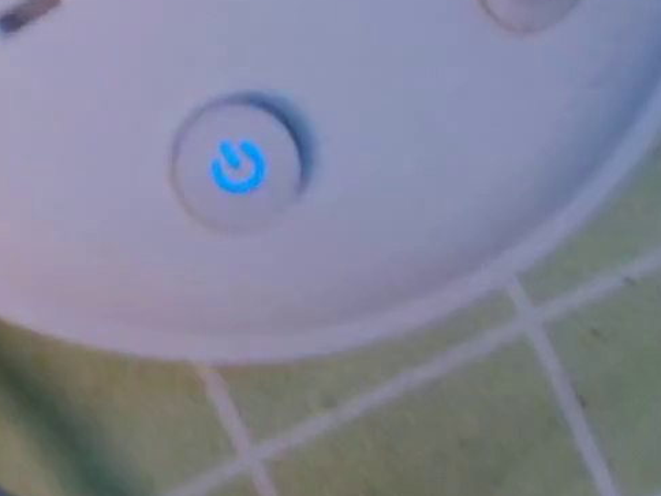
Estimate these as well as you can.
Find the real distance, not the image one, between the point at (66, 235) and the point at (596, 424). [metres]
About 0.101 m, straight-line.

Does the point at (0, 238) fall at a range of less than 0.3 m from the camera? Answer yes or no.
Yes.

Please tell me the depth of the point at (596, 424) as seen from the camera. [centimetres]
I'd estimate 21.9 cm.

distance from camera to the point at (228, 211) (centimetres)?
Somewhere near 17.5 cm.

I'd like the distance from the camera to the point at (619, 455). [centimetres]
The camera is 22.2 cm from the point at (619, 455).

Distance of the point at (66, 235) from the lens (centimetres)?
Looks like 17.5 cm.

